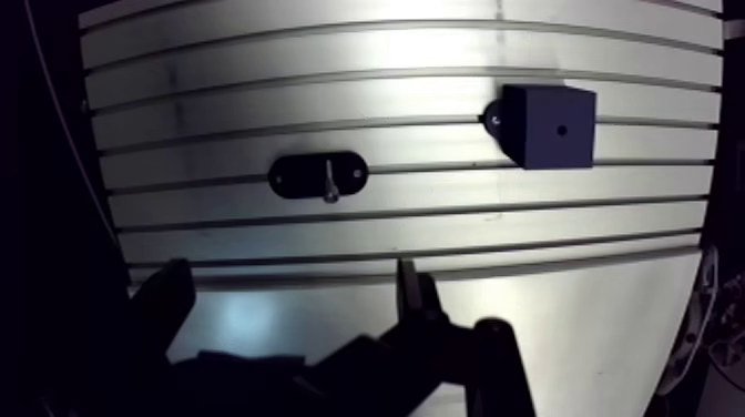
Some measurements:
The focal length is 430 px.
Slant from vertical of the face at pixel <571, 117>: 88 degrees
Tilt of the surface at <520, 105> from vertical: 5 degrees
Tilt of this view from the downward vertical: 19 degrees
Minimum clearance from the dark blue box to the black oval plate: 0.138 m
